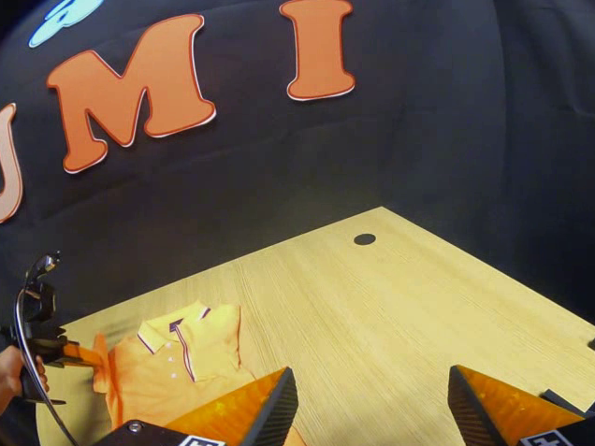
* **the spot at [512, 55] camera distance:** 44 centimetres
* **line length the spot at [587, 336] to the spot at [489, 69]:** 66 centimetres
* **the spot at [165, 282] observed depth:** 71 centimetres
* **the spot at [489, 69] z-depth:** 51 centimetres
* **point-to-point distance the spot at [131, 324]–the spot at [165, 282]:** 16 centimetres
* **deeper object, the spot at [587, 336] vs the spot at [131, 324]:** The spot at [131, 324]
* **closest to lens, the spot at [554, 104] or the spot at [425, 50]:** The spot at [554, 104]
* **the spot at [554, 104] to the spot at [512, 55] dist:** 17 centimetres
